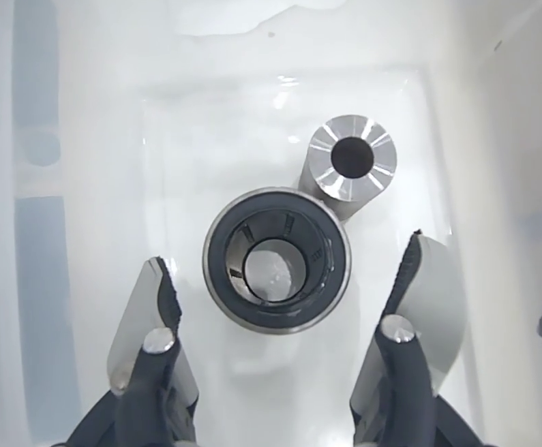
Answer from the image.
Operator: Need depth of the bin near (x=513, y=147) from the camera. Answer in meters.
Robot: Close to 0.138 m.
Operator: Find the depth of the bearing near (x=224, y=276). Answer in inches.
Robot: Close to 4.4 in.
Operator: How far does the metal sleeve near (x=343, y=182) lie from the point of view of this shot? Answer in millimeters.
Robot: That's 136 mm.
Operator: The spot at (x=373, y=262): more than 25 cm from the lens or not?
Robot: No
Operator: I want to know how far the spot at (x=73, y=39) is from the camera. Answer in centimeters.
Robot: Roughly 14.7 cm.
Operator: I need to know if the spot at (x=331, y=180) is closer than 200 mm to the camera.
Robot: Yes
